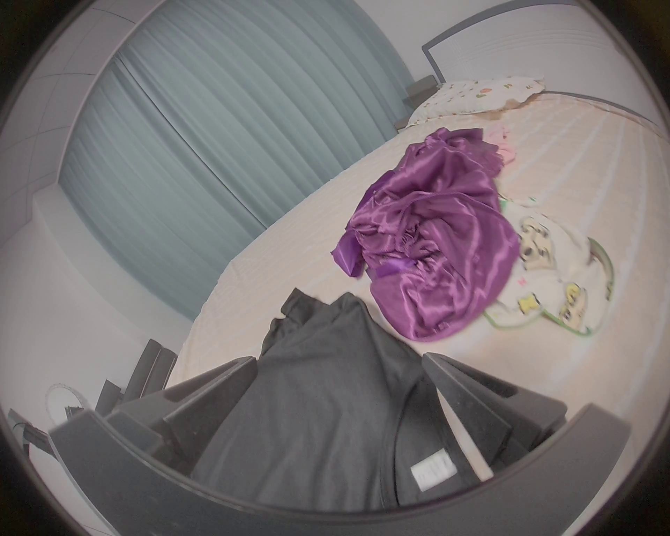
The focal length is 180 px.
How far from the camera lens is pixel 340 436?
13.6 cm

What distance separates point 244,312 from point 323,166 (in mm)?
1216

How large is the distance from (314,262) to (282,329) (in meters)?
0.174

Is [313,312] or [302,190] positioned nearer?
[313,312]

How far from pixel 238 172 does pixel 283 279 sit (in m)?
1.218

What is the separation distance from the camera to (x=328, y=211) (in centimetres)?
61.0

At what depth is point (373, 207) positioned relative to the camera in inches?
10.20

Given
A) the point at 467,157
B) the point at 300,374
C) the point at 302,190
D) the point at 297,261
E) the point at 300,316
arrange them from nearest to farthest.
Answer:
1. the point at 467,157
2. the point at 300,374
3. the point at 300,316
4. the point at 297,261
5. the point at 302,190

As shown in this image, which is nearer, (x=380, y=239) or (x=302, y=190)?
(x=380, y=239)

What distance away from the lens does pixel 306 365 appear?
212 millimetres

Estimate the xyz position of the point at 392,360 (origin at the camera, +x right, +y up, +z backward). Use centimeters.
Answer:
(5.2, -8.2, -14.7)

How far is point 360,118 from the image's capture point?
3.605ft

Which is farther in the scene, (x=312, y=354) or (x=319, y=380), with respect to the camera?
(x=312, y=354)

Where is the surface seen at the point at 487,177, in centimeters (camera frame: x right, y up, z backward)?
(14.2, 8.5, -12.6)

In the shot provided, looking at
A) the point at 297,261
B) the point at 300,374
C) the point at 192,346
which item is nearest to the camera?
the point at 300,374

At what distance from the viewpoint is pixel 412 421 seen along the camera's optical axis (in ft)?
0.379

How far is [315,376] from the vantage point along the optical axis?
19.7 cm

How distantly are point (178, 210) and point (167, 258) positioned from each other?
57.3 centimetres

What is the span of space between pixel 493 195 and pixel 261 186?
57.80 inches

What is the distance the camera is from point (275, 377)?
0.229 meters

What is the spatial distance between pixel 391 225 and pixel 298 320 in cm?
18.8

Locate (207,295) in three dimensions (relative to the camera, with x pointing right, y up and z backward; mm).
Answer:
(-1420, -293, -1764)

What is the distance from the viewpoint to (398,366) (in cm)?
14.2
